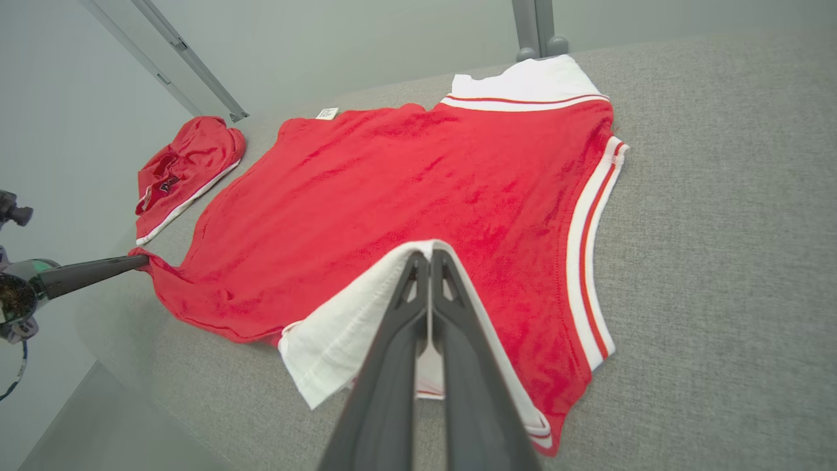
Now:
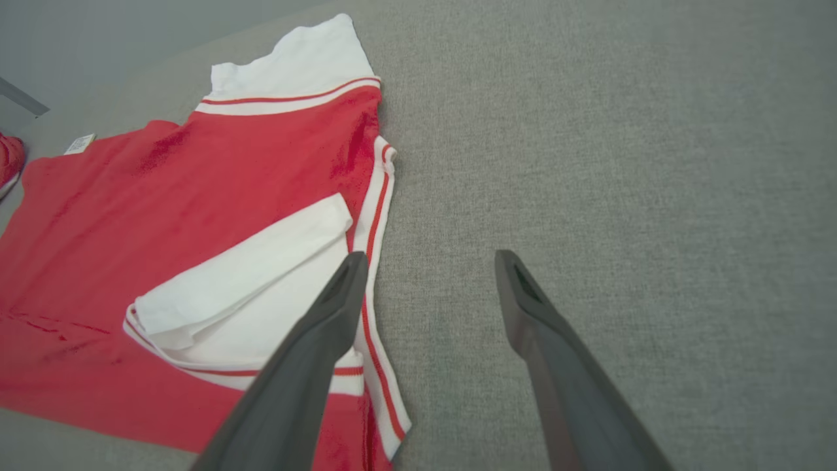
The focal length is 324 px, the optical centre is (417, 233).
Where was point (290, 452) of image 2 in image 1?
on the gripper
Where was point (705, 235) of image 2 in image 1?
out of view
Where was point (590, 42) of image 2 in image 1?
out of view
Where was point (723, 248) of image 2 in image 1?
out of view
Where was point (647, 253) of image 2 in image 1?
out of view
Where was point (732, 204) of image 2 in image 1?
out of view
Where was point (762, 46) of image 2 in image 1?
out of view
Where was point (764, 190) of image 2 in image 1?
out of view
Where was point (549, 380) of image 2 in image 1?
on the gripper
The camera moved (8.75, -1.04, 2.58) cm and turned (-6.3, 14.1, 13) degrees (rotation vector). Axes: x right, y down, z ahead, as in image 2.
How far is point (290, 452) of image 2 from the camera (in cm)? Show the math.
Same point in image 1: it moves with the camera, so can't triangulate
Depth ≈ 6.0 cm
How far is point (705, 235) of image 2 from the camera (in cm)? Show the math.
Same point in image 1: out of view, so can't triangulate
Depth ≈ 13.4 cm
